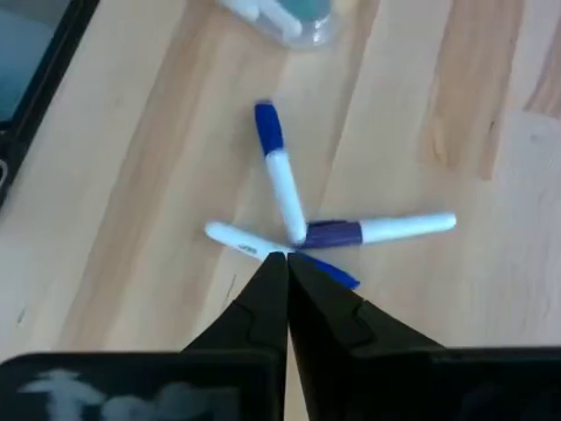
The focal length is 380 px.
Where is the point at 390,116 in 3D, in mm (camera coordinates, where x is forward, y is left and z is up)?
(230, -65, 56)

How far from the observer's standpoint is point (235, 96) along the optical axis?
23.6cm

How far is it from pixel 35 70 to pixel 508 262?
312 millimetres

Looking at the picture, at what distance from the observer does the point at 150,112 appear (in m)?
0.235

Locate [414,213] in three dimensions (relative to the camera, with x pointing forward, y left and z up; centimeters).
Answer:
(21.6, -7.4, -0.2)

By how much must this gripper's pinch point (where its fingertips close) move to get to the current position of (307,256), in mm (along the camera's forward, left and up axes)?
(97, -11, -7)

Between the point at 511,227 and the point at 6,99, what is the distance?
600 mm

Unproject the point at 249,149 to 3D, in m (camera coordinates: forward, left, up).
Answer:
(0.227, 0.019, 0.037)

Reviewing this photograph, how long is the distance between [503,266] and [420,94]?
4.24 inches

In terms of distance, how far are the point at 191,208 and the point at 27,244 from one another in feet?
0.330

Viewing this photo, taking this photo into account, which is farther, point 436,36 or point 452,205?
point 436,36

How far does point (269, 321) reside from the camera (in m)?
0.067

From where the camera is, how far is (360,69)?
0.780 ft

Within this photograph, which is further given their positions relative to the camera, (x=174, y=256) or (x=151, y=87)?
(x=151, y=87)

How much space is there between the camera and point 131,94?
9.38 inches

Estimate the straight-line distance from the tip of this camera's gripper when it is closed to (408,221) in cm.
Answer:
12.0

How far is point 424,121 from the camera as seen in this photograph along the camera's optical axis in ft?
0.750

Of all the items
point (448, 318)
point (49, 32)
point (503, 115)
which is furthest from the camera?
point (49, 32)

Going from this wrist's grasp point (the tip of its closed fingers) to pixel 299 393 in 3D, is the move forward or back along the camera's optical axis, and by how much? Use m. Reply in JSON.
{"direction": "forward", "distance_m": 0.086}

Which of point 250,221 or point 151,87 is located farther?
point 151,87

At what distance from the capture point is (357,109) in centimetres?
23.2

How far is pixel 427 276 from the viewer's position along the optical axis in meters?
0.207

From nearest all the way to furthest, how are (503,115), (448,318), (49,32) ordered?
(448,318), (503,115), (49,32)

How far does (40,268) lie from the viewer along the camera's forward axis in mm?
213

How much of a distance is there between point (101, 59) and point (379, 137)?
0.187 meters

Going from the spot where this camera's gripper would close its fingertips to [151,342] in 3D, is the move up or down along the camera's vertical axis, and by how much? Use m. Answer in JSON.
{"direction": "down", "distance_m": 0.053}

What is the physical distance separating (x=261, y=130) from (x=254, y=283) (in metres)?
0.155
